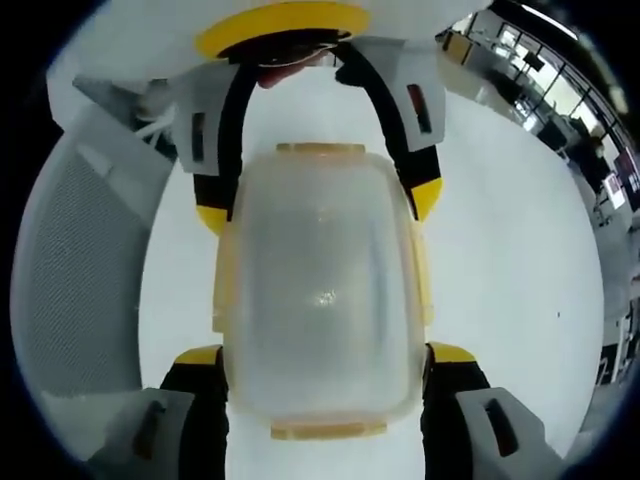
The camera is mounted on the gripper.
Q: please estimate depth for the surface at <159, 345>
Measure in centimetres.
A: 14.9 cm
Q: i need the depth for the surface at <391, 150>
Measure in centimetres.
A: 9.3 cm
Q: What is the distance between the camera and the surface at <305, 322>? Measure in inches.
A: 6.1 in
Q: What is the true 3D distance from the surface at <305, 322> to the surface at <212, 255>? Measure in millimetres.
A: 108 mm
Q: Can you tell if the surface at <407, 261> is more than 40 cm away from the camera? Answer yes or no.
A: No
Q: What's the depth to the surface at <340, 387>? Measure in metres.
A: 0.135 m
